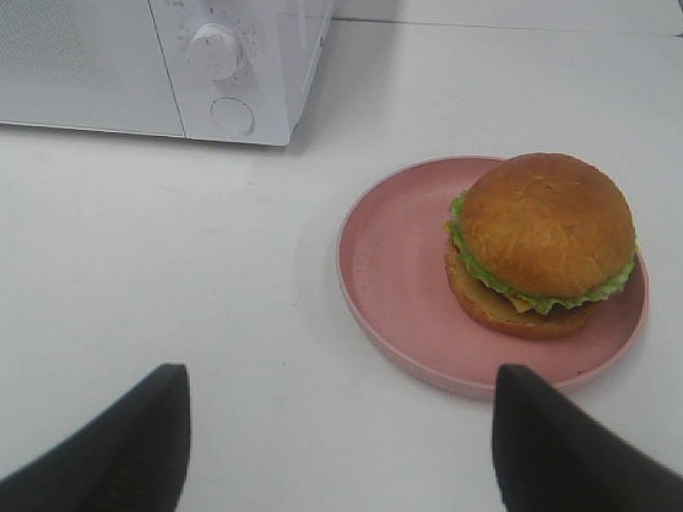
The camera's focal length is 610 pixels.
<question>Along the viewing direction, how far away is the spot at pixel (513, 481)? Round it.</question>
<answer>Maybe 0.11m.</answer>
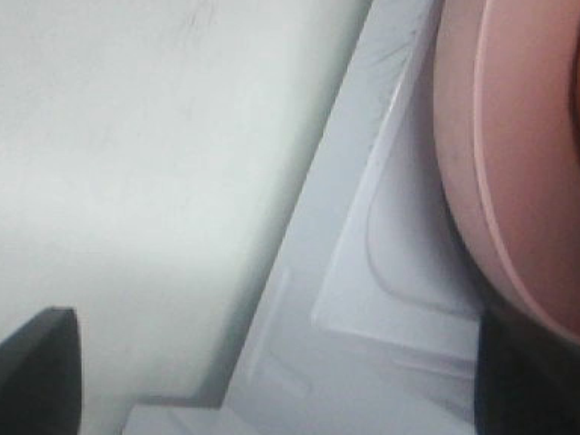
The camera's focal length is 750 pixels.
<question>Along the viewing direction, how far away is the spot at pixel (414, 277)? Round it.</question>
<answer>Maybe 0.27m.</answer>
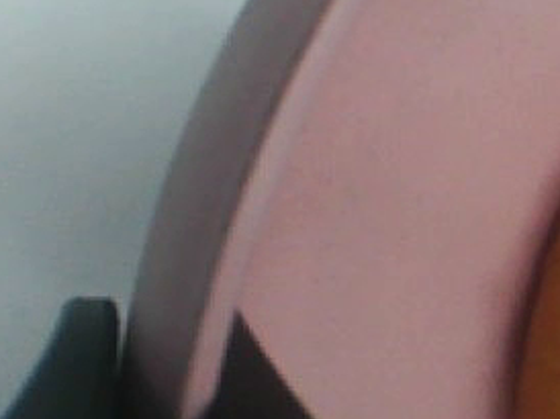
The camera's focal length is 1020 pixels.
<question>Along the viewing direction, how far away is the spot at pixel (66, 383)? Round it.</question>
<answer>Maybe 0.09m.</answer>
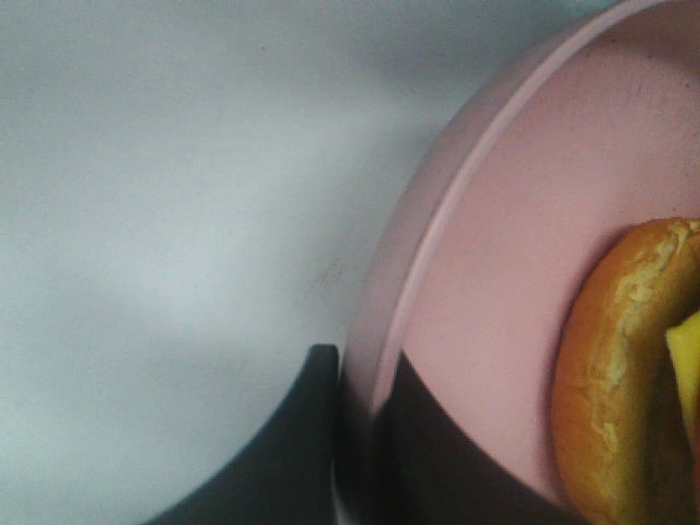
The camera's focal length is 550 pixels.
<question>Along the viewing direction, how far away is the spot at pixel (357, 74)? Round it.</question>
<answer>Maybe 0.23m.</answer>
